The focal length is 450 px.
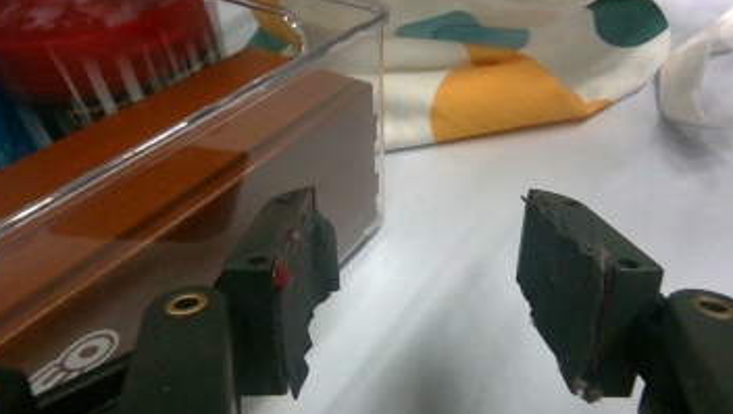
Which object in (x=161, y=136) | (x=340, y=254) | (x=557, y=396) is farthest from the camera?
(x=340, y=254)

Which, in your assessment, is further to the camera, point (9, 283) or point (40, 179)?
point (40, 179)

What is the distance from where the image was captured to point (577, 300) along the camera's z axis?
0.233ft

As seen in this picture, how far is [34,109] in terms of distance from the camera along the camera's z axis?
5.76 inches

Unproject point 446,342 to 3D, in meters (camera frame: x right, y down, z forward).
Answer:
(0.024, 0.041, 0.135)

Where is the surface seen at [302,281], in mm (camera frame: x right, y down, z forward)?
(-10, 12, 73)

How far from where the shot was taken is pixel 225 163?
101 millimetres

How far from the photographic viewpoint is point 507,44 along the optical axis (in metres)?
0.20

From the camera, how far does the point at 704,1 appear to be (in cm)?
31.6

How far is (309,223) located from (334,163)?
0.05 metres

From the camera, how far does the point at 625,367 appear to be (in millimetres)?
69

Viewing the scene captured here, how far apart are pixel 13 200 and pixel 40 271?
0.084 feet

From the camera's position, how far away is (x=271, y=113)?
104 millimetres

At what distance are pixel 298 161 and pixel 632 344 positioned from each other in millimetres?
82

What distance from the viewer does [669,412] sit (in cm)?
6.1

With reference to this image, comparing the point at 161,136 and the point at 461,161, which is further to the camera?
the point at 461,161

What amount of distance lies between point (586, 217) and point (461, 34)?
0.470 ft

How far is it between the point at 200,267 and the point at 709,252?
0.17 metres

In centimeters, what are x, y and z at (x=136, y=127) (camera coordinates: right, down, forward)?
(-5.7, -2.0, 11.4)

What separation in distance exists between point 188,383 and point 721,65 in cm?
31.6

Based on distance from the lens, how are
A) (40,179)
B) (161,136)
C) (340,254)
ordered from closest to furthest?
1. (161,136)
2. (40,179)
3. (340,254)

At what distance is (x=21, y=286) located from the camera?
3.03 inches
